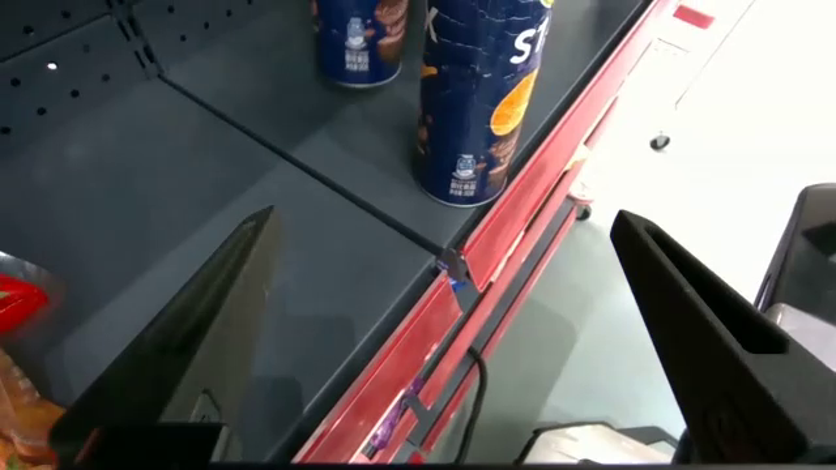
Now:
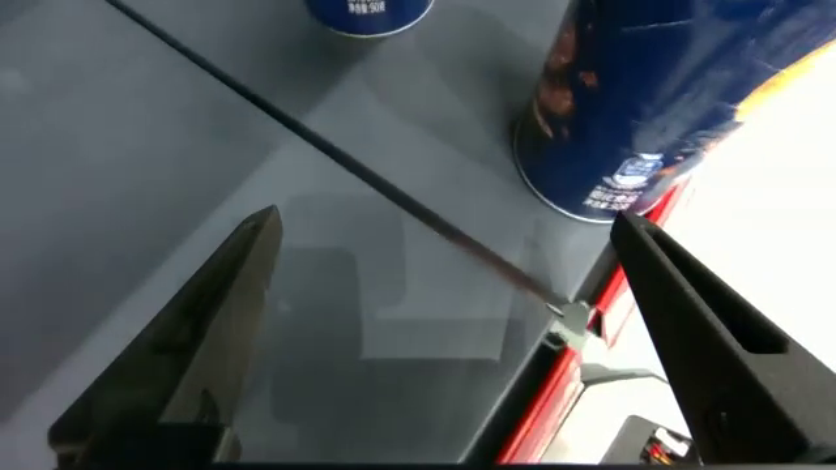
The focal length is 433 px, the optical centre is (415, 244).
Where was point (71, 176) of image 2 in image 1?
[148, 183]
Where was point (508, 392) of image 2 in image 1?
[403, 292]
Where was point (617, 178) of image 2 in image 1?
[458, 172]
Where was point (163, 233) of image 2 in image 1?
[203, 212]
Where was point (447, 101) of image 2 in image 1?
[377, 145]
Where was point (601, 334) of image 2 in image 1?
[462, 268]
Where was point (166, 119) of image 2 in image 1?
[207, 153]
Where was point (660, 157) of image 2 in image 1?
[472, 156]
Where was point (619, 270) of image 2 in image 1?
[472, 232]
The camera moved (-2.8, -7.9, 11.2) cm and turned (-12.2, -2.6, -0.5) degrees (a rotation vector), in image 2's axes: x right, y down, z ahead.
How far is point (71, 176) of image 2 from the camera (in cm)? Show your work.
Same point in image 1: (148, 183)
Lens distortion: small
Without the rotation = (148, 183) rotated by (12.2, 2.6, 0.5) degrees = (162, 85)
Shift in x = 162 - 71 = 91 px
Pixels from centre = 162 - 415 = -253 px
Depth = (focal length · move right - pixels from centre · move ahead) / shift = (433 · (-2.8) - (-253) · 11.2) / 91 = (-1212.4 - (-2833.6)) / 91 = 1621.2 / 91 = 17.8 cm
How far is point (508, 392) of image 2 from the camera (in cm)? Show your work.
Same point in image 1: (403, 292)
Lens distortion: small
Without the rotation = (403, 292) rotated by (12.2, 2.6, 0.5) degrees = (423, 199)
Shift in y = 199 - 392 = -193 px
Pixels from centre = 199 - 244 = -45 px
Depth = (focal length · move down - pixels from centre · move ahead) / shift = (433 · (-7.9) - (-45) · 11.2) / (-193) = (-3420.7 - (-504)) / (-193) = -2916.7 / (-193) = 15.1 cm
